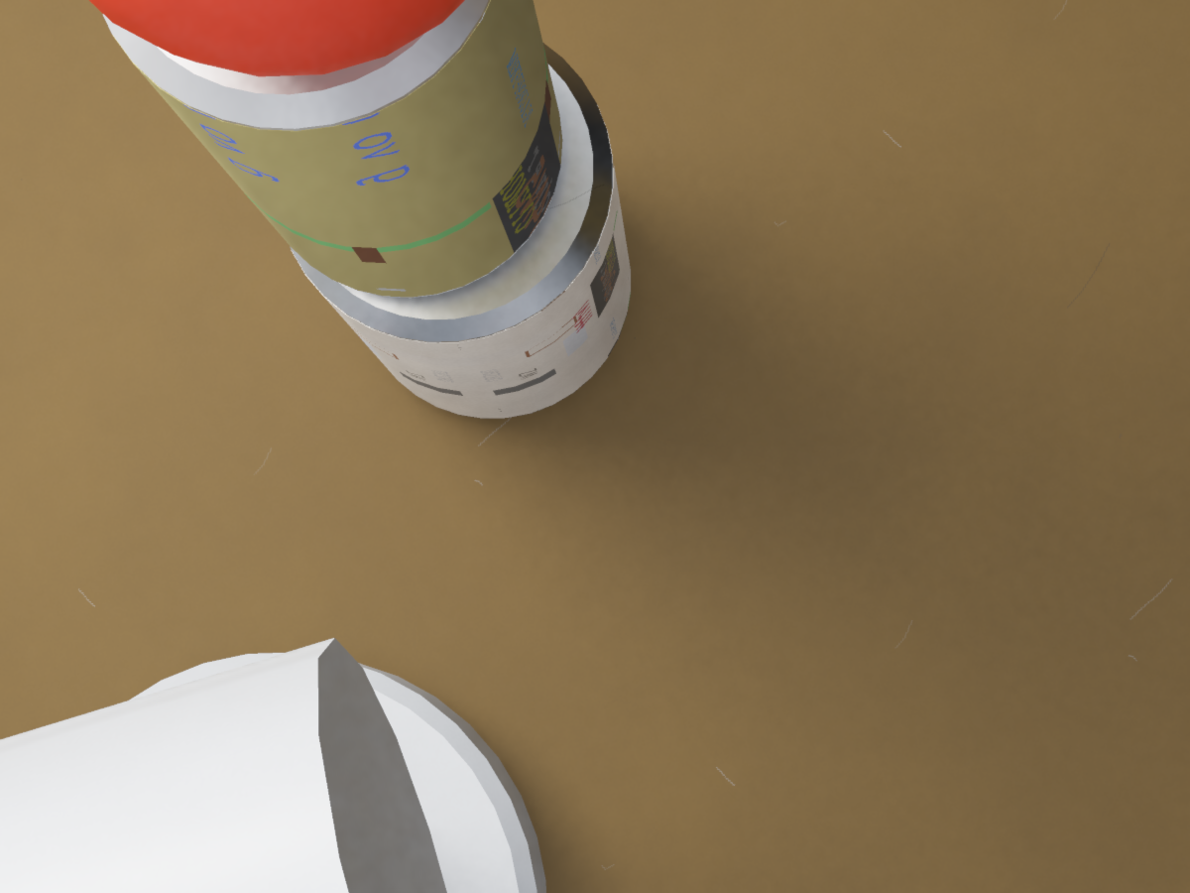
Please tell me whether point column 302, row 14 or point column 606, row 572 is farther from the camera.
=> point column 606, row 572
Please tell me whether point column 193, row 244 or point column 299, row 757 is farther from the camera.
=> point column 193, row 244
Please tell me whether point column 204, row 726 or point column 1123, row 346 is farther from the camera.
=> point column 1123, row 346
